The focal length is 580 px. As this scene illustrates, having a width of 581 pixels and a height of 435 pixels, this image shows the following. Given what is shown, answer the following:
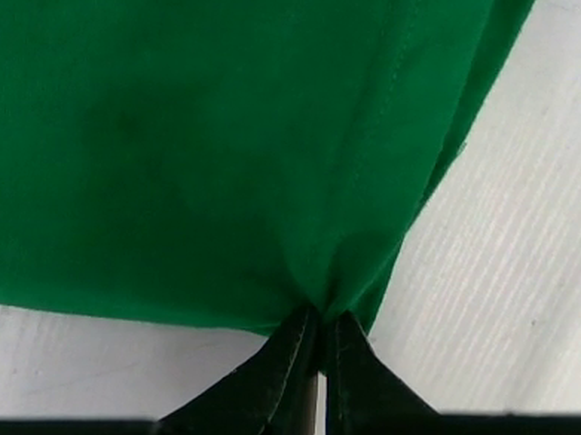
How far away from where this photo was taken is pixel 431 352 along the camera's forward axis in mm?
167

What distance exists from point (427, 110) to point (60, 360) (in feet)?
0.354

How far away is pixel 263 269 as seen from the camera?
14.6 cm

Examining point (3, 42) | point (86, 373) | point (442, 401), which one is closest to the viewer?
point (3, 42)

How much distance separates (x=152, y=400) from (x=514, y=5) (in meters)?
0.135

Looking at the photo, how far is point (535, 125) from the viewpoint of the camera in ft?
0.506

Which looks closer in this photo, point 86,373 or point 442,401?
point 86,373

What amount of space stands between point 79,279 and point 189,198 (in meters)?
0.031

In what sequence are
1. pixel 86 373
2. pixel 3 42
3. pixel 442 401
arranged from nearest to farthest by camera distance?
pixel 3 42 < pixel 86 373 < pixel 442 401

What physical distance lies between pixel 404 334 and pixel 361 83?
0.071 meters

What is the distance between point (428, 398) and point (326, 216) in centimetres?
7.0

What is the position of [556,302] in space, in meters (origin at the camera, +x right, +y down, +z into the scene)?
(0.083, 0.026, 0.173)

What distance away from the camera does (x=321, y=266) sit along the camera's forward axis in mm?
148

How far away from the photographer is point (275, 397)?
8.7cm

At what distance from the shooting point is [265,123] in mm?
138

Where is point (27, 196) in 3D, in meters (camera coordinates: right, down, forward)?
(-0.056, -0.004, 0.129)

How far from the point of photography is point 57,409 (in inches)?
5.74

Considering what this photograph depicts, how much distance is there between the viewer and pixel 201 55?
0.129 metres

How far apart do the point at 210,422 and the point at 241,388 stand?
1.5 cm

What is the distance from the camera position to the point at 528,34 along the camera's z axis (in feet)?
0.482

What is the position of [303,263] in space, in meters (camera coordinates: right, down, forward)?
(0.004, 0.012, 0.147)

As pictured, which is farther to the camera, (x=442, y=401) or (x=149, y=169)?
(x=442, y=401)

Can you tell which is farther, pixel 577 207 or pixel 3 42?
pixel 577 207
